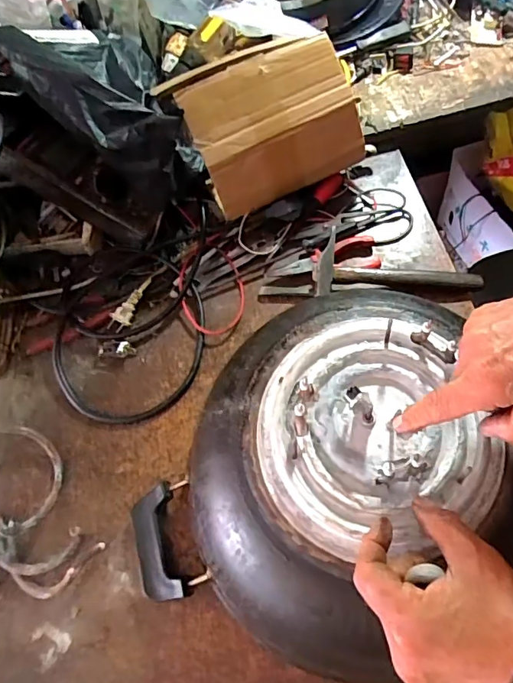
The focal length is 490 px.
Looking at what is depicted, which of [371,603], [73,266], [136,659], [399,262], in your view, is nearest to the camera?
[371,603]

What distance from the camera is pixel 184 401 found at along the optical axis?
1.891ft

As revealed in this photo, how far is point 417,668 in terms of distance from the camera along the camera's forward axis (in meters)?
0.29

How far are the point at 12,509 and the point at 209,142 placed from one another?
44.6 centimetres

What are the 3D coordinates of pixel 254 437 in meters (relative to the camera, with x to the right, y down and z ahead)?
(0.001, 0.076, 0.415)

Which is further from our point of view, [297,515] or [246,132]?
[246,132]

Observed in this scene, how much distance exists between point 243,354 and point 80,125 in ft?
1.01

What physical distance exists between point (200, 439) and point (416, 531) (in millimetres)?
197

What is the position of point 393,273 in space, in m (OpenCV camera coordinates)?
(0.172, -0.088, 0.579)

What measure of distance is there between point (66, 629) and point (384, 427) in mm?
351

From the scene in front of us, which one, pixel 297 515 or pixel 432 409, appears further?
pixel 297 515

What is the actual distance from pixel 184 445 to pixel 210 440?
0.12 meters

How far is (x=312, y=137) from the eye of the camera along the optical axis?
0.57m

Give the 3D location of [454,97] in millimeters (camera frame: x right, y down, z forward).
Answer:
(302, -374, 669)

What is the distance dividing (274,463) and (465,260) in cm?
122.4

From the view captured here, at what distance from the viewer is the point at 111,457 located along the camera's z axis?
0.57m

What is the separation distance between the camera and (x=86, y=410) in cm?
59.2

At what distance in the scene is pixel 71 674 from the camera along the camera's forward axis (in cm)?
49.0

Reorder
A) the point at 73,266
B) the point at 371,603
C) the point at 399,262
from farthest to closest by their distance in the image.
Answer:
the point at 73,266 > the point at 399,262 > the point at 371,603

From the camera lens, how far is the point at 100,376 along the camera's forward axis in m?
0.61

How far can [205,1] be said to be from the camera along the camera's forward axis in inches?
30.53

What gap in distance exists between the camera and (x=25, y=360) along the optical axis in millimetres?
640

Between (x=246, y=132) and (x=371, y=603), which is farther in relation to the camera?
(x=246, y=132)
